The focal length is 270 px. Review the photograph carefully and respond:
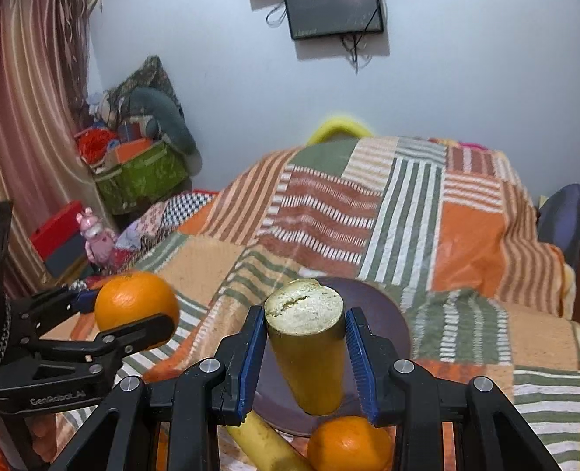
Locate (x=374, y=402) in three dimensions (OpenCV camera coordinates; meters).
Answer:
(0.023, 0.046, 0.062)

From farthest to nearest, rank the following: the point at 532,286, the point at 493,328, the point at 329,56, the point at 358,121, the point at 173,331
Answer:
the point at 358,121 → the point at 329,56 → the point at 532,286 → the point at 493,328 → the point at 173,331

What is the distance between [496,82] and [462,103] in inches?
8.24

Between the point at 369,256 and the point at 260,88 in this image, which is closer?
the point at 369,256

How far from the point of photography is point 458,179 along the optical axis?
1.428ft

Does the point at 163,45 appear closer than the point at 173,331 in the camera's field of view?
No

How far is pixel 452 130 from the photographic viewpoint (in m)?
0.999

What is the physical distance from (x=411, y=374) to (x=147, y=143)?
1.635m

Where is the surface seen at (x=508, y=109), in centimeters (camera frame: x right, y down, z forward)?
(95.6, -58.6, 81.0)

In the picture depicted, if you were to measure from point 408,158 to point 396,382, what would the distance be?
1.715ft

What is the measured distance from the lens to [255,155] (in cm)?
145.9

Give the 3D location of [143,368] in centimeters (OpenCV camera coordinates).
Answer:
(-19.5, 17.0, 28.4)

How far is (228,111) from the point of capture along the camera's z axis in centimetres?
133.8

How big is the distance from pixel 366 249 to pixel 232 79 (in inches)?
48.83

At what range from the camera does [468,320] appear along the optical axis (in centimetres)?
24.6

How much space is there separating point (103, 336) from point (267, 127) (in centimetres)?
136.0

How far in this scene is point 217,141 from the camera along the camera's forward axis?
1480 millimetres

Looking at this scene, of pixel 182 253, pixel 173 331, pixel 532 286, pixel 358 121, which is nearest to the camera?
pixel 173 331

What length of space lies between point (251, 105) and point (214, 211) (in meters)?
0.979

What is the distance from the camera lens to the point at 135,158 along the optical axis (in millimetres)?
1254

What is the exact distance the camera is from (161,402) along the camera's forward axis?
62 mm

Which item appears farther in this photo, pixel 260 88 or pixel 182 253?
pixel 260 88

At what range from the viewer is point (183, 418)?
2.09 inches
